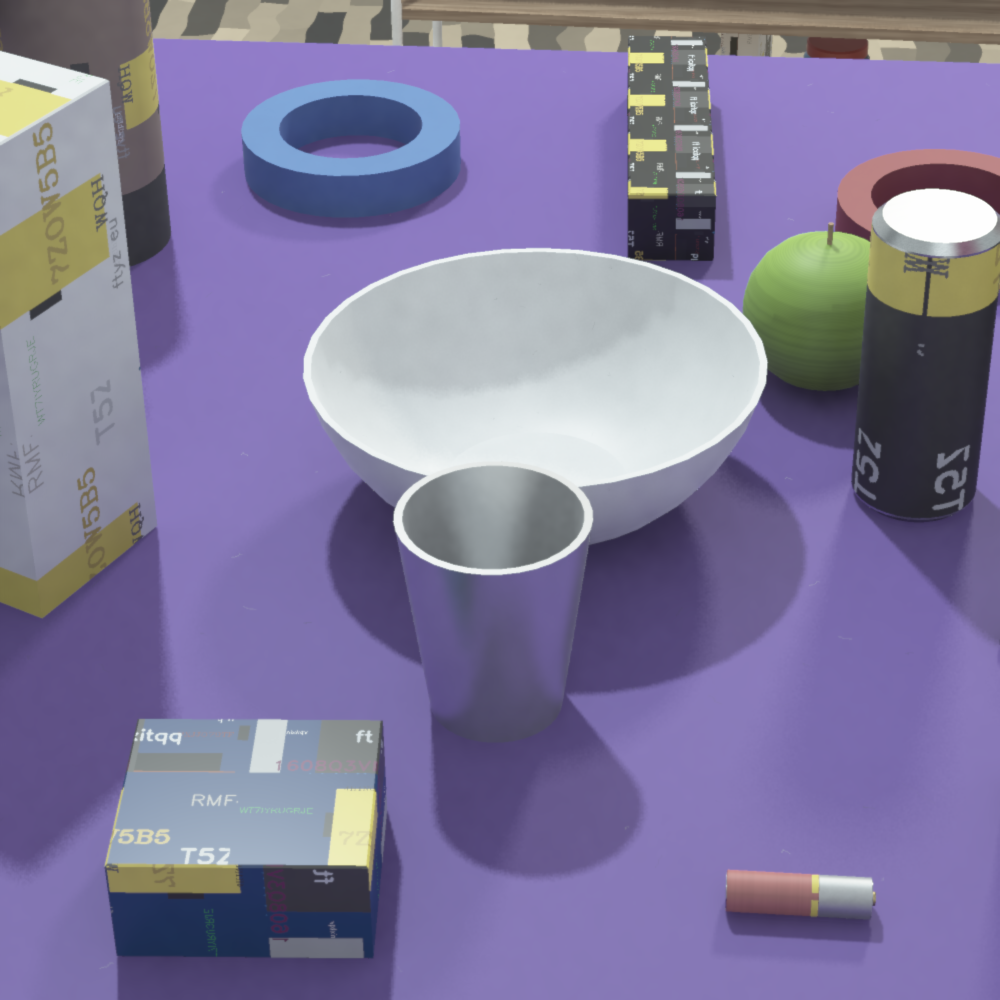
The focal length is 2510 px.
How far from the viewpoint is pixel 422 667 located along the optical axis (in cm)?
98.5

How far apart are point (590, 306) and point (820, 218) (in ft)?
0.689

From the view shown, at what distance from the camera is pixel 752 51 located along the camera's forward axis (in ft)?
8.655

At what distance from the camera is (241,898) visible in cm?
83.8

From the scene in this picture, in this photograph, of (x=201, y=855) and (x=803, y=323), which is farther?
(x=803, y=323)

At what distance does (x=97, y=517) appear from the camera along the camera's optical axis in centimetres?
102.6

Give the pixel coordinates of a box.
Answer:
(669,150)

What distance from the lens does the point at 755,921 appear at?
0.865 m

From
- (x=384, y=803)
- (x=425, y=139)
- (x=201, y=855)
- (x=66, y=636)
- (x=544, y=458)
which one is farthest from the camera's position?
(x=425, y=139)

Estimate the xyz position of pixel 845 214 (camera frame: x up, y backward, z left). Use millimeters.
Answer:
(141, -1242, -171)

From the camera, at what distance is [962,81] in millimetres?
1421

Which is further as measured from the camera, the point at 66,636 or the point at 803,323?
the point at 803,323

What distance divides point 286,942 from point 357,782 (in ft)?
0.194

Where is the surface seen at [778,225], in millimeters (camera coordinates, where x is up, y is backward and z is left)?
(140, -1282, -142)

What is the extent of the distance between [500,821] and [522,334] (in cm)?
29.4

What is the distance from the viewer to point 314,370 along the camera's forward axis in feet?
3.449

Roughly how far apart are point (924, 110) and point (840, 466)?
36.5cm

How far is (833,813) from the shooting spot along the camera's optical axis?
0.911 metres
